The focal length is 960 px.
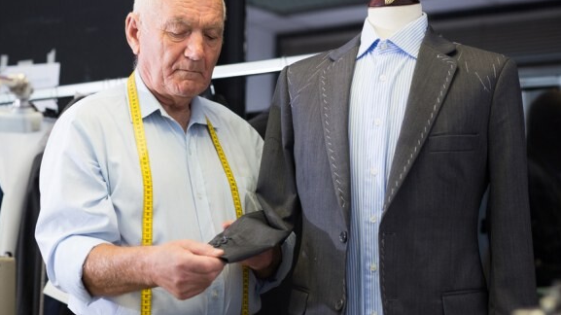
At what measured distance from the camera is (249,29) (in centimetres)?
393

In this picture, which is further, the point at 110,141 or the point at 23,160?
the point at 23,160

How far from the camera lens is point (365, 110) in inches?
86.0

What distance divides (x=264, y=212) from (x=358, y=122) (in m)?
0.30

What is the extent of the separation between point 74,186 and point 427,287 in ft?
2.68

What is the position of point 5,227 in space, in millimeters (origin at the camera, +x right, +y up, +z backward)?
(-888, -225, -3068)

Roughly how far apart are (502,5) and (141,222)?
268cm

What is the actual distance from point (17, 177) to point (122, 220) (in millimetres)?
1008

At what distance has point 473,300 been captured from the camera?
6.82 ft

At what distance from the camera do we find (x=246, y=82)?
3.72 meters

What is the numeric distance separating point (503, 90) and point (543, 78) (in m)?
1.38

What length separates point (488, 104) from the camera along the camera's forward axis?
2.11 meters

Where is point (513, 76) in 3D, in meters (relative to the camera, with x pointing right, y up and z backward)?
(0.51, 0.18, -2.13)

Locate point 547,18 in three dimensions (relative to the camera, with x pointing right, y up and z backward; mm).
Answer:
(1132, 587, -4114)

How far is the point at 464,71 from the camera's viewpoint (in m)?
2.14

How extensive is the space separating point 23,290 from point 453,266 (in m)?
1.58

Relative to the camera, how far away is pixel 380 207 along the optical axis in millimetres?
2119

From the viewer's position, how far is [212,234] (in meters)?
2.29

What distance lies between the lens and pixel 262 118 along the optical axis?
9.73ft

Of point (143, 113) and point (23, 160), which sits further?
point (23, 160)
